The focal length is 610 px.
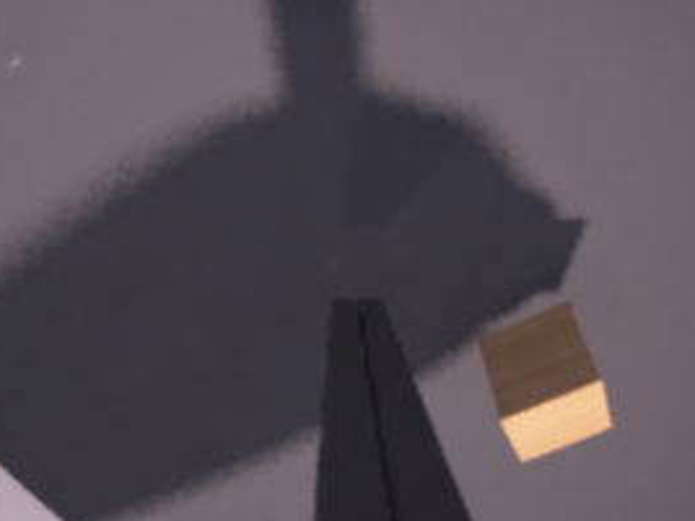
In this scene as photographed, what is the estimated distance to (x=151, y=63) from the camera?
0.104 metres

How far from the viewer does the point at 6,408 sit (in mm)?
173

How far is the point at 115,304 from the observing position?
0.473 feet

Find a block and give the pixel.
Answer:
(545, 382)

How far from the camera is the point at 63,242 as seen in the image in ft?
0.425

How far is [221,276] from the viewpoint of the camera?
141 mm

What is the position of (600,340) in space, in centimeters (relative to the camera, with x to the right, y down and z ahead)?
(7.6, 2.5, 17.4)

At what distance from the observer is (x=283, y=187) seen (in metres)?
0.126

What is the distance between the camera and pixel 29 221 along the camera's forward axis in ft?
0.408

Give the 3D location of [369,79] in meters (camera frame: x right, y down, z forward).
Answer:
(0.004, -0.034, 0.111)

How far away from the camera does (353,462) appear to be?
0.094m
